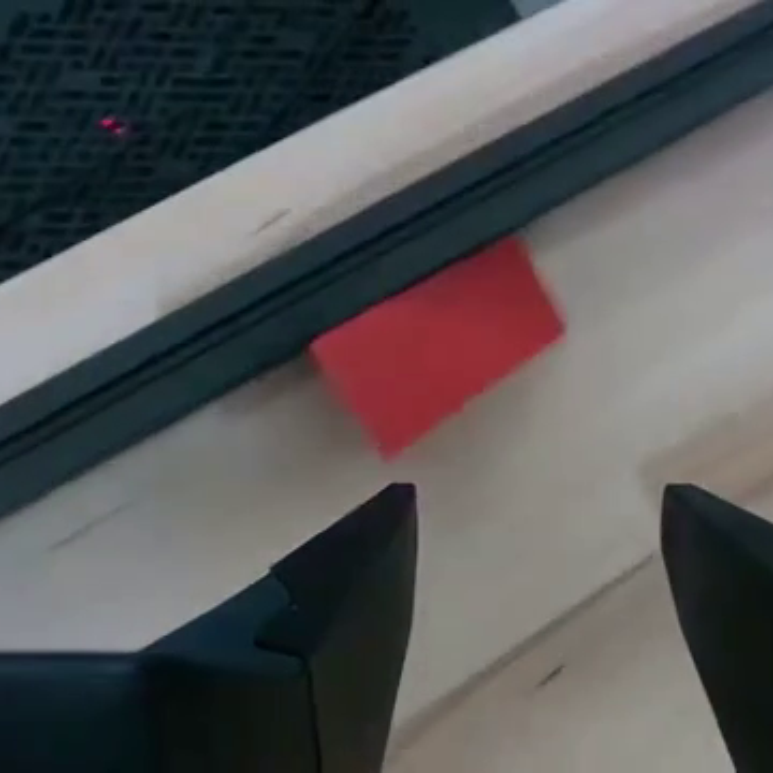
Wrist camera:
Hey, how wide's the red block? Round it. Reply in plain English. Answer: The real-world width of the red block is close to 0.03 metres.
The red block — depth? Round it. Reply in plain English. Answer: Measured from the camera, the red block is 0.16 metres away.
